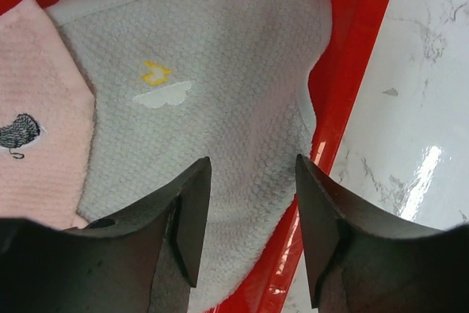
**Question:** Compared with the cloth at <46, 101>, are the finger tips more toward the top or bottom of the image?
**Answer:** The finger tips are nearer the bottom of the image than the cloth at <46, 101>.

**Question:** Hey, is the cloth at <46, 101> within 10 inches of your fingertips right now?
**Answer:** Yes

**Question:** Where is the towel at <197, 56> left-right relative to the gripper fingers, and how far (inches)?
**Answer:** It comes to 1.3 inches to the left.

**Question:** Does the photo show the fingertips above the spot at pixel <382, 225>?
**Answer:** Yes.

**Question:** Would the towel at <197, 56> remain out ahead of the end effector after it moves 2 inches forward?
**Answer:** Yes

